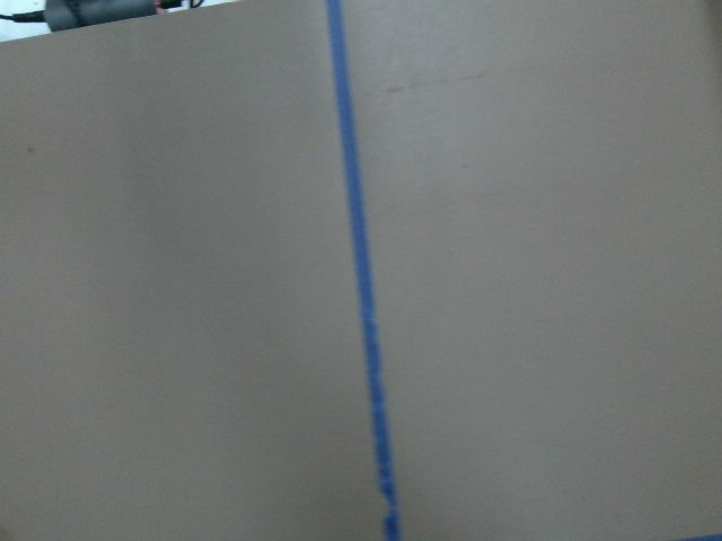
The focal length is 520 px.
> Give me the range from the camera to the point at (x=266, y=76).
344 mm
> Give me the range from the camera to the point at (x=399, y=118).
341 mm
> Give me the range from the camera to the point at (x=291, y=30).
344 mm
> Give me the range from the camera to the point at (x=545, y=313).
334 mm
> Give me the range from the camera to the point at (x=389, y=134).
341 mm
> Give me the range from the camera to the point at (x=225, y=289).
341 mm
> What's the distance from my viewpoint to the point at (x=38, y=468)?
338 mm
